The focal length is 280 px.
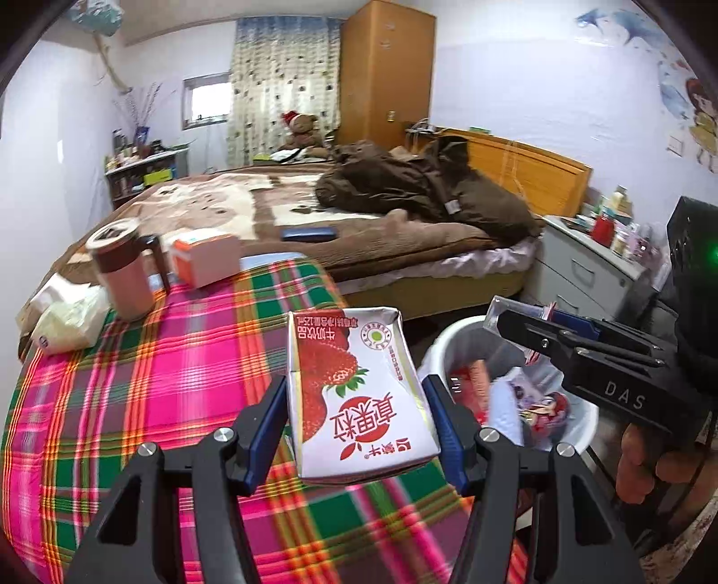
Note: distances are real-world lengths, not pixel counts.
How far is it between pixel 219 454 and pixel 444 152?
3.135 feet

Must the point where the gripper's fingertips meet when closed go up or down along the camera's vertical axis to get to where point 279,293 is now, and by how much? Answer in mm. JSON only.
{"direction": "up", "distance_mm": 59}

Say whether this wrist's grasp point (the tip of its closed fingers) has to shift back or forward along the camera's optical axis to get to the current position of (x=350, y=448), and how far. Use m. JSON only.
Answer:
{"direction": "back", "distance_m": 0.048}

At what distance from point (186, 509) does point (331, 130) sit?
2749 millimetres

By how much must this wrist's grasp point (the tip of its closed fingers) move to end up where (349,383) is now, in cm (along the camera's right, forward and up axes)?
(-0.2, -3.1, 0.8)

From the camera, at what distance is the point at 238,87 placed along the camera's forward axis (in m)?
1.68

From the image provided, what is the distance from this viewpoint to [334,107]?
205.3cm

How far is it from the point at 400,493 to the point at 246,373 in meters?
0.19

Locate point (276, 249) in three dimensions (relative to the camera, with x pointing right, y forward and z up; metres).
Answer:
(-0.185, 0.619, 0.141)

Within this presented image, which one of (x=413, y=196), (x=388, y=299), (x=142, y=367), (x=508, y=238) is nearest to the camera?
(x=142, y=367)

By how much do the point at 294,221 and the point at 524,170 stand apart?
3.765 feet

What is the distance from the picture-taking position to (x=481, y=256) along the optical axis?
0.77 metres

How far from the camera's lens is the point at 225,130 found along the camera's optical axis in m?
1.93

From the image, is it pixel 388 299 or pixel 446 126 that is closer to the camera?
pixel 388 299

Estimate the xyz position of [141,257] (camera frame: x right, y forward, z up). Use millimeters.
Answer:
(-294, 291, 73)

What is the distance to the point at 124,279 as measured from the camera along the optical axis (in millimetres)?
272

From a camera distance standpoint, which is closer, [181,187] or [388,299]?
[388,299]

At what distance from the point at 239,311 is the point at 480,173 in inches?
35.51

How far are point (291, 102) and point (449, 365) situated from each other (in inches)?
104.28

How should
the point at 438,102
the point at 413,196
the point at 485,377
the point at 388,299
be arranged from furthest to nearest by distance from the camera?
1. the point at 438,102
2. the point at 413,196
3. the point at 388,299
4. the point at 485,377

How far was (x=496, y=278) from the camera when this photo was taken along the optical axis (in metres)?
0.82

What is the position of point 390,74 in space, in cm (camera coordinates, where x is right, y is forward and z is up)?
(25.8, 147.5, 173.1)

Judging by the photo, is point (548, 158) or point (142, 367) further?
point (548, 158)

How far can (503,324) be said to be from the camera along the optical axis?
0.488ft

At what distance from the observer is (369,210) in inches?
34.91

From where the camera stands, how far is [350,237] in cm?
67.8

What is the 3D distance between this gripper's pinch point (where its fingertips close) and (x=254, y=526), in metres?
0.15
